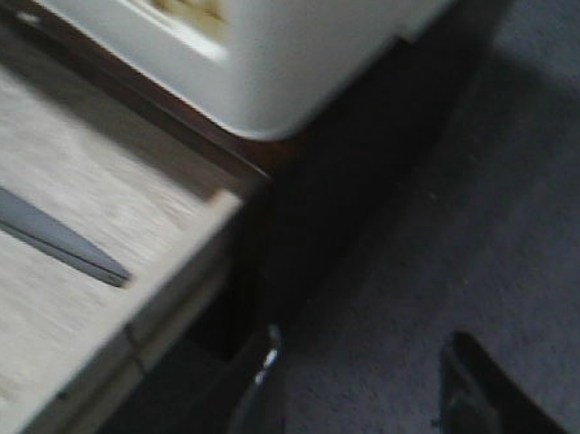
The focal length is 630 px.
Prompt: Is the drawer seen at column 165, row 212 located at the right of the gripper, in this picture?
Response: no

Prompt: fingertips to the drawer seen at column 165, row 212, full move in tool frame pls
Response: left 8.4 cm, down 2.5 cm, forward 14.7 cm

